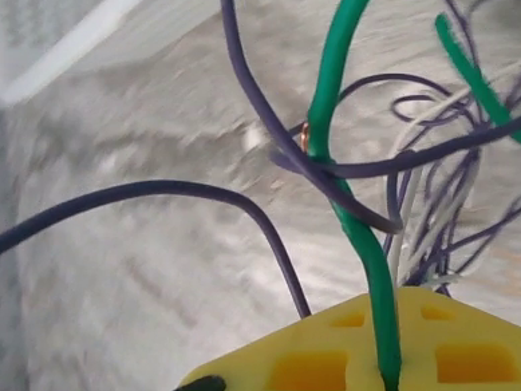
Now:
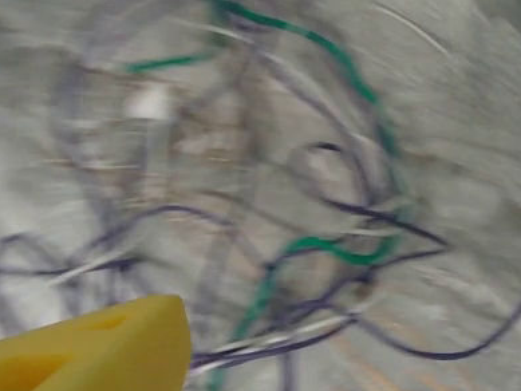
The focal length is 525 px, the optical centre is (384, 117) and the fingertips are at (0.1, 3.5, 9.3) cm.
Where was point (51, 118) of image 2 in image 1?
[218, 173]
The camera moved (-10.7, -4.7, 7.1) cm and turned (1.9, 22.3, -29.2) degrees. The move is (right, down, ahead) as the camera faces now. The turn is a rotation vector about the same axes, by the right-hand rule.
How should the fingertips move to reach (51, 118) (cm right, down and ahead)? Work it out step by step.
Match in image 1: (218, 173)
Lens distortion: small
With the camera's turn undone = (218, 173) rotated by (-1.9, -22.3, 29.2) degrees = (-58, 36)
Disparity in x = -58 - 51 = -109 px
Pixels from centre = -58 - 384 = -442 px
Depth = (focal length * move right - pixels from centre * move ahead) / disparity = (525 * (-10.7) - (-442) * 7.1) / (-109) = (-5617.5 - (-3138.2)) / (-109) = -2479.3 / (-109) = 22.7 cm
Right of the camera: about -14.6 cm
Down from the camera: about 0.1 cm
From the fingertips = (right, down, depth) - fingertips = (-14.6, 0.1, 22.7) - (0.1, 3.5, 9.3) = (-14.7, -3.4, 13.4) cm
Would the fingertips close on that exact spot? no
